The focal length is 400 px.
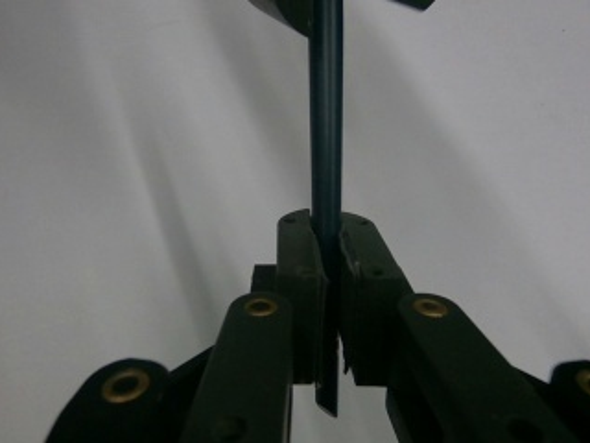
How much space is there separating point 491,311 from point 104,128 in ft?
0.551

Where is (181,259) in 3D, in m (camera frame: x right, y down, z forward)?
(-0.039, 0.013, 0.138)

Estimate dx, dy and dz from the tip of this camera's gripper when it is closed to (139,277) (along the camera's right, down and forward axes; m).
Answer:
(-0.059, 0.012, 0.019)

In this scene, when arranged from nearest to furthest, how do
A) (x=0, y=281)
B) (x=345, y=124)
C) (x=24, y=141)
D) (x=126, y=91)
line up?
1. (x=0, y=281)
2. (x=24, y=141)
3. (x=126, y=91)
4. (x=345, y=124)

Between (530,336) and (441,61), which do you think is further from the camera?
(441,61)

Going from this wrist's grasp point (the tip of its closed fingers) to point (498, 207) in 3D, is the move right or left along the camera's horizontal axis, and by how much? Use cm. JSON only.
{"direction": "right", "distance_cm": 8.7}

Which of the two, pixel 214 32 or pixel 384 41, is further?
pixel 384 41

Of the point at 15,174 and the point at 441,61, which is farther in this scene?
the point at 441,61

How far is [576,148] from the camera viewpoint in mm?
220

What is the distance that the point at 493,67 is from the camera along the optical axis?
0.778 ft

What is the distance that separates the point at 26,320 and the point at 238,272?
6.6 cm

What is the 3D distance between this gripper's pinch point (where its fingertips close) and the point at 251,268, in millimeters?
39

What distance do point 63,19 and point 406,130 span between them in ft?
0.540

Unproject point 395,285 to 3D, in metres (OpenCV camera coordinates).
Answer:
(0.017, 0.011, 0.070)

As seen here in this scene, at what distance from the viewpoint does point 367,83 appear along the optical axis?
0.667 feet

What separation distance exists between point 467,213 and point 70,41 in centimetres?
18.9

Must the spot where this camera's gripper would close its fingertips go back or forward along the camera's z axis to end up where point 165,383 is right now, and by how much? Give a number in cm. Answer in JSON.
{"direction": "back", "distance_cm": 5.7}

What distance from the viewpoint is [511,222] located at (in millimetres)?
183

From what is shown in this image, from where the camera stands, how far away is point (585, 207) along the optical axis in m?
0.200

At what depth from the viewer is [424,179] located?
0.599 ft

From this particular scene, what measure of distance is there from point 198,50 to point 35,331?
0.136m

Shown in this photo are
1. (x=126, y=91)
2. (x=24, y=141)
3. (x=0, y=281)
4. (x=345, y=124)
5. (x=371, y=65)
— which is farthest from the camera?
(x=371, y=65)

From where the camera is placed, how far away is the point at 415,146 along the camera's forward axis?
0.625ft

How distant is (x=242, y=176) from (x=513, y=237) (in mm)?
122

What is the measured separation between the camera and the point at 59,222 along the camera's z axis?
0.134 m

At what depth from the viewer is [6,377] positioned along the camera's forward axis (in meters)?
0.110

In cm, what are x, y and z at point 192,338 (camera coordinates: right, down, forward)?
(-3.3, 3.7, 12.7)
